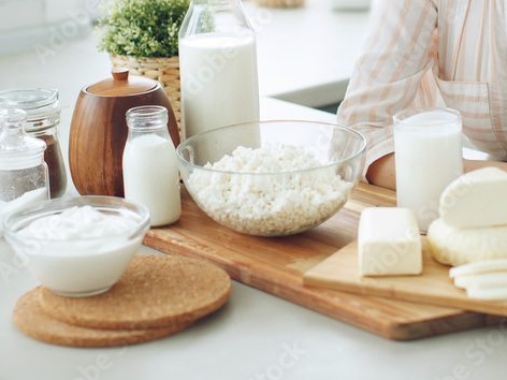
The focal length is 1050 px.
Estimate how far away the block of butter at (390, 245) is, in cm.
106.2
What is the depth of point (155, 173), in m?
1.256
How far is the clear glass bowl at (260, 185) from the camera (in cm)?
118.6
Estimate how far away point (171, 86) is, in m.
1.560
